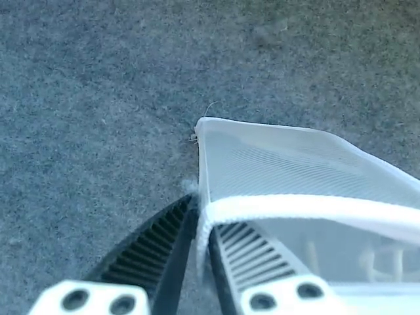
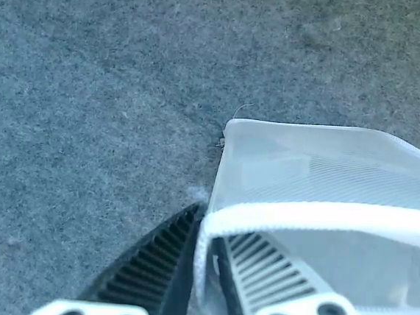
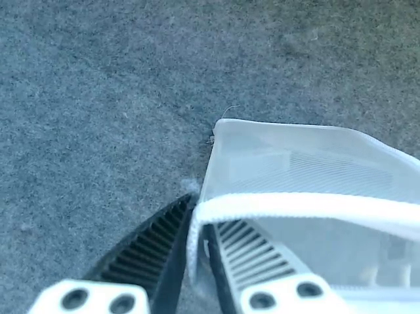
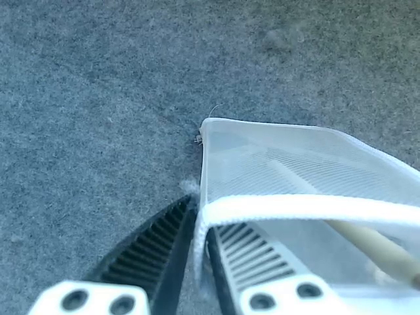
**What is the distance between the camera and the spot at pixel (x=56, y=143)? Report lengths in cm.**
28.3 cm

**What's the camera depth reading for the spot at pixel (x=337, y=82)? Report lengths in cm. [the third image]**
30.2 cm

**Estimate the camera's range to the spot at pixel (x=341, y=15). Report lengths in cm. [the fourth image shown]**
31.3 cm

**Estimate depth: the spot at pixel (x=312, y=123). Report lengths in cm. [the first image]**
29.8 cm

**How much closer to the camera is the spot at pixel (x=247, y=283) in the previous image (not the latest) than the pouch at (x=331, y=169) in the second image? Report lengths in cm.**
20.3 cm

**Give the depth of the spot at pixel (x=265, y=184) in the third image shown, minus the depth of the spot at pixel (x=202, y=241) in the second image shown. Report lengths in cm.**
15.2 cm

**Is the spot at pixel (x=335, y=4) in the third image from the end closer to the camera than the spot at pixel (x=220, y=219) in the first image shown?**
No

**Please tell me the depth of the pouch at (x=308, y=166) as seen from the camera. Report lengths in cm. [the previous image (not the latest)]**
27.3 cm

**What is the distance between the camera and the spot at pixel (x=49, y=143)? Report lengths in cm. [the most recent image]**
28.3 cm

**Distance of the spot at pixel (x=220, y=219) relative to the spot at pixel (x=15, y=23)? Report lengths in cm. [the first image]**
32.0 cm

